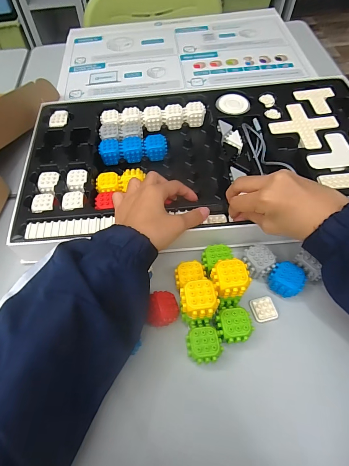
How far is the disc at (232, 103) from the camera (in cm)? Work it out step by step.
Opposite edges: (215, 104), (250, 104)
Physical span ≈ 6.0 cm
Apparent span = 250 − 215 = 35 px
Focal length ≈ 280 px
Depth = focal length × physical span / apparent span = 280 × 6.0 / 35 = 48.0 cm
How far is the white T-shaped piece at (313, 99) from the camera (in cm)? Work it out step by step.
Opposite edges: (294, 98), (334, 93)
Physical span ≈ 6.8 cm
Apparent span = √((334 − 294)² + (98 − 93)²) = 40 px
Depth = focal length × physical span / apparent span = 280 × 6.8 / 40 = 47.6 cm
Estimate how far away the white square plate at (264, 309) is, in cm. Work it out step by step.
Opposite edges: (259, 297), (268, 321)
Physical span ≈ 3.2 cm
Apparent span = √((268 − 259)² + (321 − 297)²) = 26 px
Depth = focal length × physical span / apparent span = 280 × 3.2 / 26 = 34.5 cm
